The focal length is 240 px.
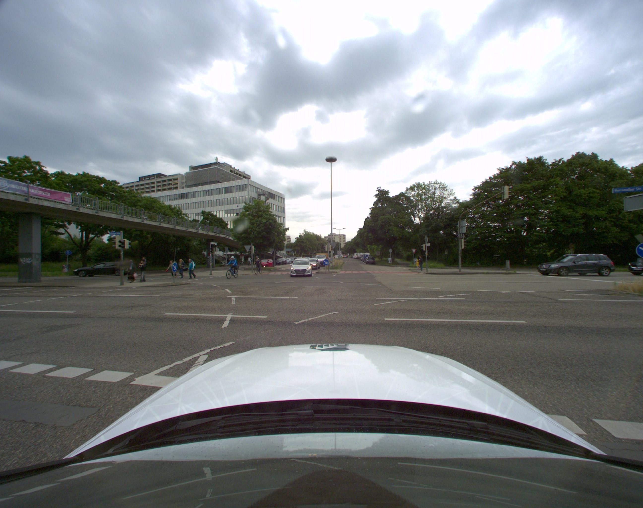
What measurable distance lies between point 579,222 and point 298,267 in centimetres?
3085

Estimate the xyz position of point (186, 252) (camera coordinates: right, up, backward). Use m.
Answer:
(-27.11, -0.04, -46.86)

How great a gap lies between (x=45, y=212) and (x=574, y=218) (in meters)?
51.1

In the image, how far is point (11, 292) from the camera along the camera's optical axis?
1192 centimetres

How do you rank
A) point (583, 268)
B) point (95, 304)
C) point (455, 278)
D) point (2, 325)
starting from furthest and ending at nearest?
point (583, 268) > point (455, 278) > point (95, 304) > point (2, 325)

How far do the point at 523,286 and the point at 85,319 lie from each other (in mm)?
15426

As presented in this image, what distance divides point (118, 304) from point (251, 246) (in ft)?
65.1

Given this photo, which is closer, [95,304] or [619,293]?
[95,304]

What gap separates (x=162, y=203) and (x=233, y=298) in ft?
127

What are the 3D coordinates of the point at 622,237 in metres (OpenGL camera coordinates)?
(33.31, 1.64, -27.04)

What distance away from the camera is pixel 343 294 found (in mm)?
9225

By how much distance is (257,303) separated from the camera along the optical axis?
7428mm

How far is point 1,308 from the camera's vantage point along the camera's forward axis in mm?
7371

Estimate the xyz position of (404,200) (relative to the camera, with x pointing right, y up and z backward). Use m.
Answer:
(14.42, 9.43, -43.92)

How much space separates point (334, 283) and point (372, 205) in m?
36.3

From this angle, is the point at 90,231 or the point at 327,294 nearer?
the point at 327,294

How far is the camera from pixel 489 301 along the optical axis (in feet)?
24.1

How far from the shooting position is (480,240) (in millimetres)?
31545

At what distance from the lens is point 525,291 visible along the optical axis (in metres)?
9.12

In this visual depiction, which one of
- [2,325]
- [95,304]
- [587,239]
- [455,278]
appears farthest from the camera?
[587,239]

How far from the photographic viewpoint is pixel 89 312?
6.57m

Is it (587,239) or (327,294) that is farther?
(587,239)

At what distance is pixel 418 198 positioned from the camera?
41.8 m
